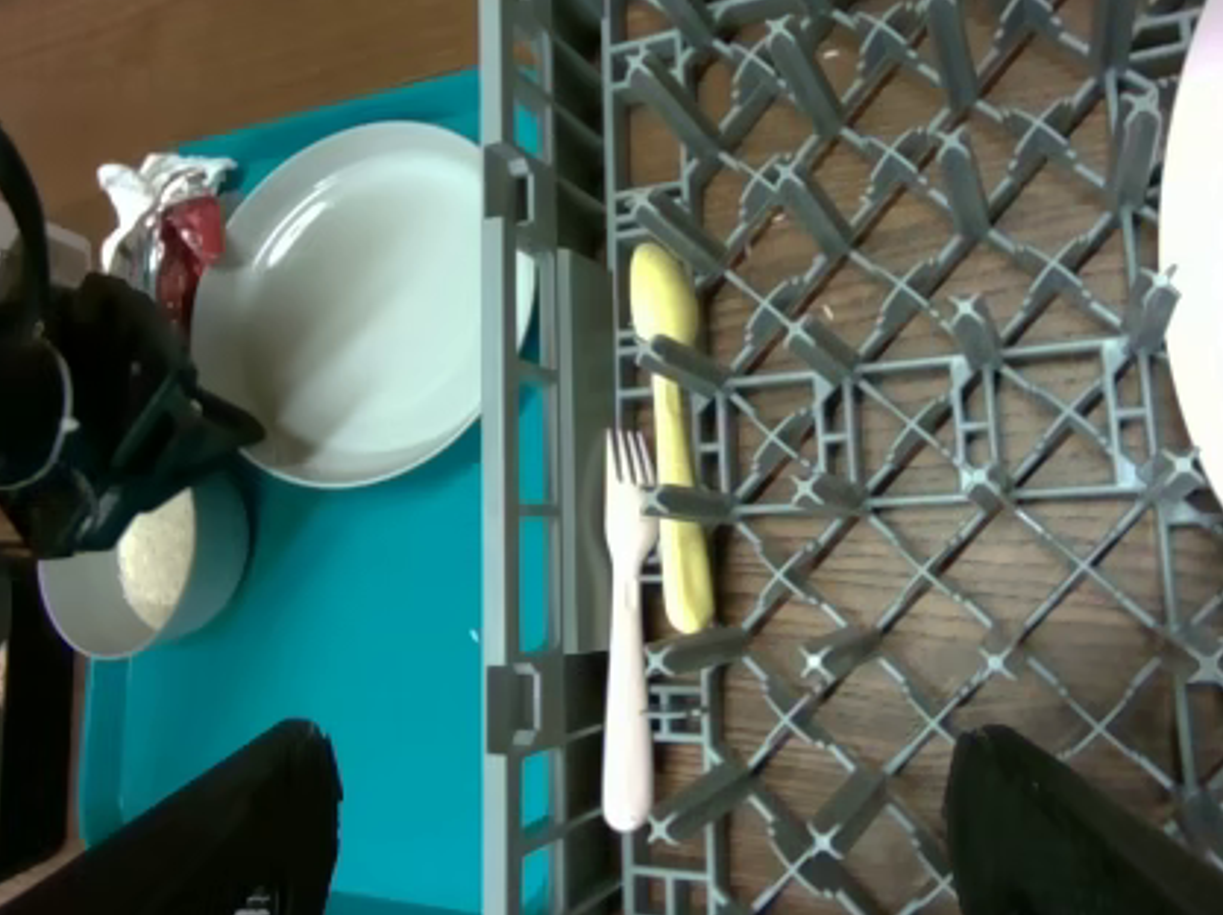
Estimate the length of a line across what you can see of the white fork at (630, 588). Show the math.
Actual size ≈ 15.5 cm
Edges: (628, 828), (632, 432)
Apparent size = √((632 − 628)² + (828 − 432)²) = 396 px
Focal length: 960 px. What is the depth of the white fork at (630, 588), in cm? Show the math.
Distance = focal length × actual size / apparent size = 960 × 15.5 / 396 = 37.6 cm
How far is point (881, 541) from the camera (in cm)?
36.9
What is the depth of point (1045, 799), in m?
0.074
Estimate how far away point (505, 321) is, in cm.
34.2
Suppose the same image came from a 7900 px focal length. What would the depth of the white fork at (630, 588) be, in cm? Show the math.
Distance = focal length × actual size / apparent size = 7900 × 15.5 / 396 = 309.2 cm
